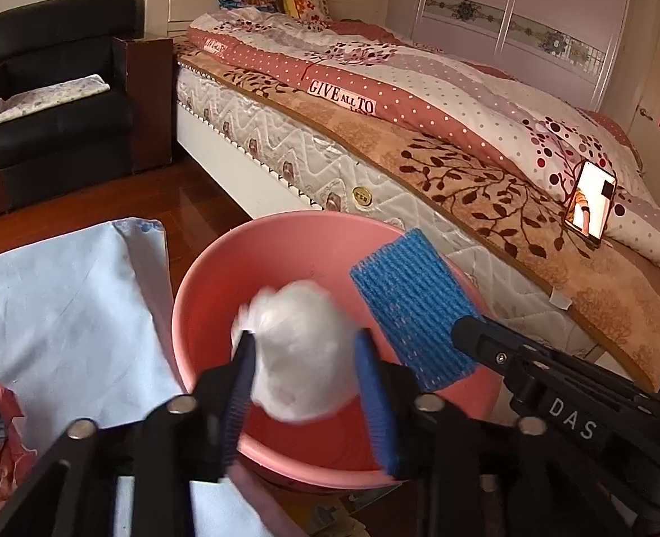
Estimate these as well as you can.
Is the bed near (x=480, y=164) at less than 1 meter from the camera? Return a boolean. true
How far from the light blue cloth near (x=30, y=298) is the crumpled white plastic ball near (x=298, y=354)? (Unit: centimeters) about 23.4 centimeters
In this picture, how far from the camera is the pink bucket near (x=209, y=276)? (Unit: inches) about 9.4 inches
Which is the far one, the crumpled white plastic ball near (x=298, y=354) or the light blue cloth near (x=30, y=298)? the light blue cloth
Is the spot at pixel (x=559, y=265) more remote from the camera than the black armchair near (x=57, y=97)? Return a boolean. false
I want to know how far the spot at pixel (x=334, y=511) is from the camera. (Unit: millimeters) about 316 millimeters
